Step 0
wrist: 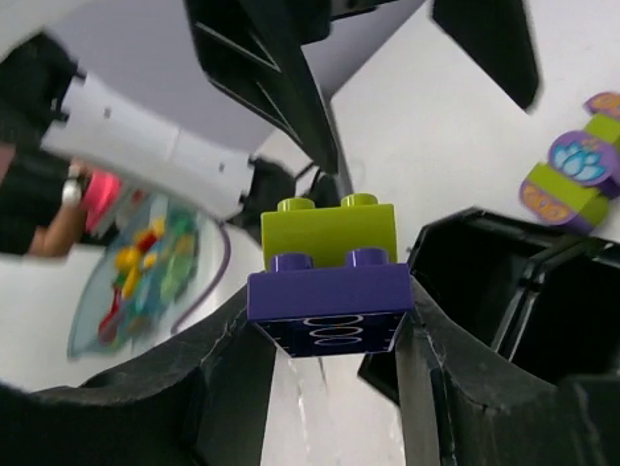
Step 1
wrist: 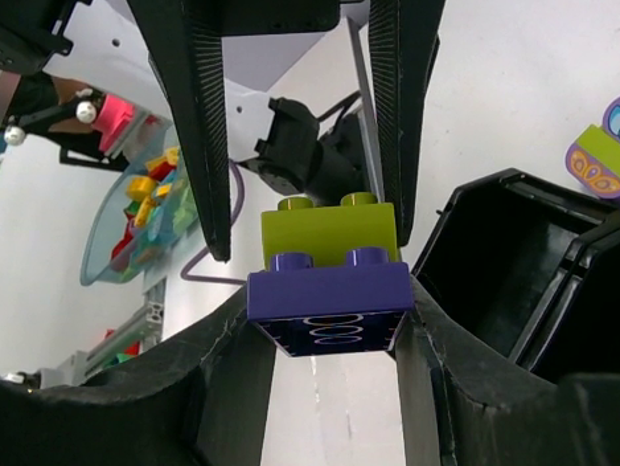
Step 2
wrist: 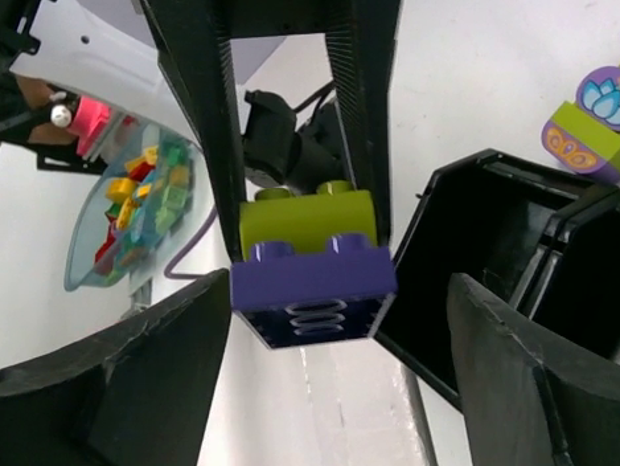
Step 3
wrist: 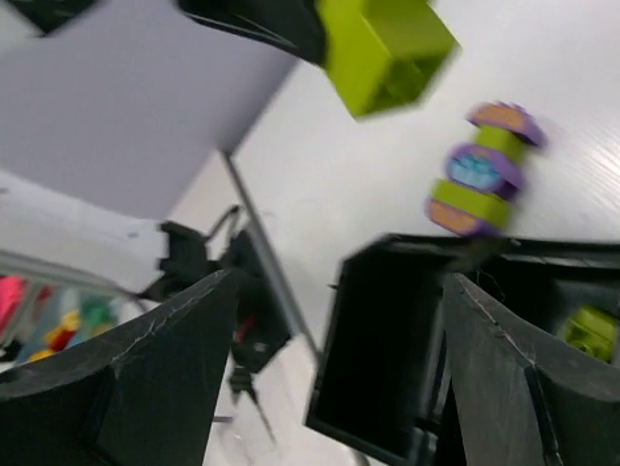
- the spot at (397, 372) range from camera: 46.4 cm
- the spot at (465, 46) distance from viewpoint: 51.9 cm
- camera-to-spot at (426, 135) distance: 52.5 cm
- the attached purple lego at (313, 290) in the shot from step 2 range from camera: 10.0 cm
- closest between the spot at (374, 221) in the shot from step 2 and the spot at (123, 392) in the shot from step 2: The spot at (123, 392) in the shot from step 2
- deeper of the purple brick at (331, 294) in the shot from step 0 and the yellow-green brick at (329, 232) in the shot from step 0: The yellow-green brick
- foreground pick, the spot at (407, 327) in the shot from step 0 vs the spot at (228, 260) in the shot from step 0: The spot at (407, 327) in the shot from step 0
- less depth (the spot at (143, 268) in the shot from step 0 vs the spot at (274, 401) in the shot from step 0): The spot at (274, 401) in the shot from step 0
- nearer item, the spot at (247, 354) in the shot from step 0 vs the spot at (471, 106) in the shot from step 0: The spot at (247, 354) in the shot from step 0
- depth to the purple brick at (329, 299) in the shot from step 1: 10.1 cm
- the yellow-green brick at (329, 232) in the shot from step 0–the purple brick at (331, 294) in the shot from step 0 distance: 2.3 cm
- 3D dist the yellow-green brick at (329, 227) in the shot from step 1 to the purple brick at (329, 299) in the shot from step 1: 2.5 cm
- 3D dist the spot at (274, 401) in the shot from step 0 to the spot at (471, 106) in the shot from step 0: 42.5 cm
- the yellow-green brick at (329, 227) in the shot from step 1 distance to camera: 12.2 cm
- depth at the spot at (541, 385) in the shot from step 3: 7.0 cm
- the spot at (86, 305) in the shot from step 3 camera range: 94.5 cm
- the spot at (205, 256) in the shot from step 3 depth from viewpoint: 59.5 cm
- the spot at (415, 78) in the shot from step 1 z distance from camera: 11.7 cm
